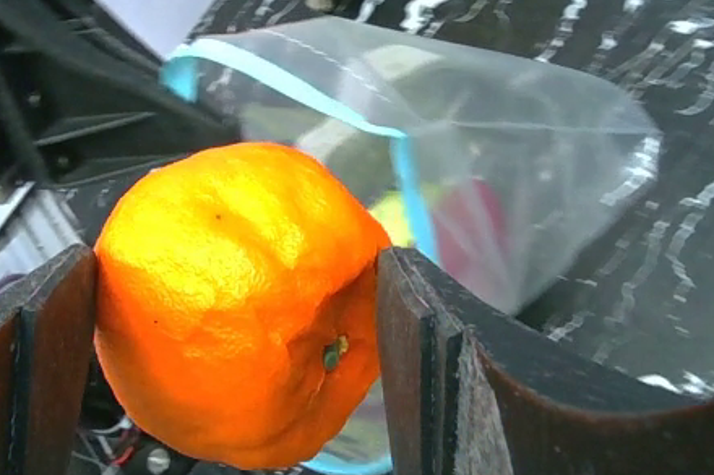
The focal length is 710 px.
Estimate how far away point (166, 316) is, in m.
0.131
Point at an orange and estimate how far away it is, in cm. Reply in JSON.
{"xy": [240, 240], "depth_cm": 13.3}
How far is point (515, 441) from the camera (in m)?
0.073
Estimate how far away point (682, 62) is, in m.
0.446
